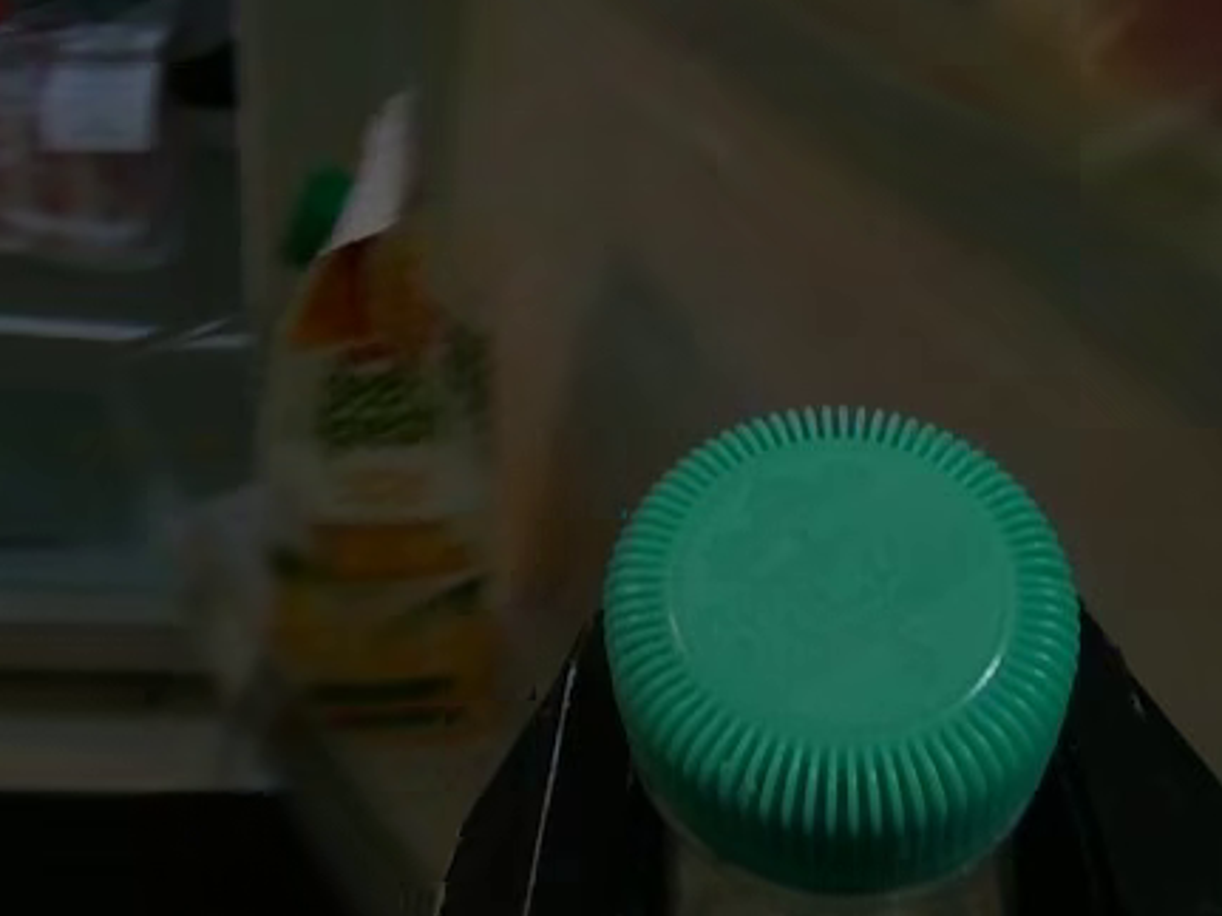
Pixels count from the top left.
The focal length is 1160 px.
- What width must the gripper clear to close on the ribbed green plastic cap located at (840, 596) (millimeters)? Tell me briefly.
- Just about 30 mm.
- distance from camera to the ribbed green plastic cap located at (840, 596) (millimeters)? Tell me briefly.
- About 73 mm from the camera.
